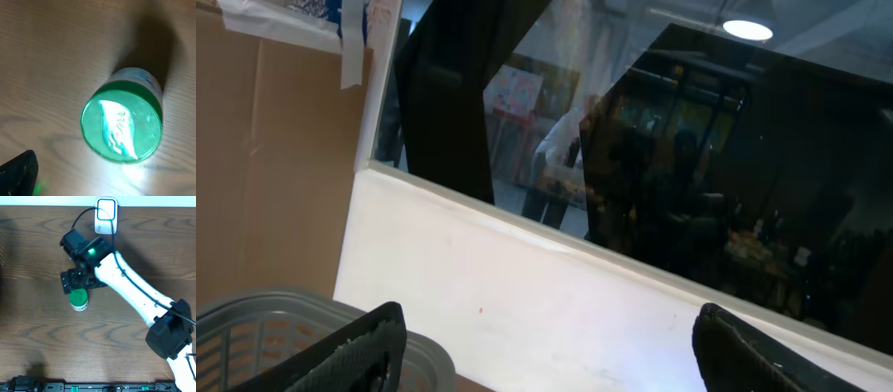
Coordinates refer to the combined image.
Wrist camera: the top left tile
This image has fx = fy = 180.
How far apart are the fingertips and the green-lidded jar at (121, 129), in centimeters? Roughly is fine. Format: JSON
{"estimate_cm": 4}

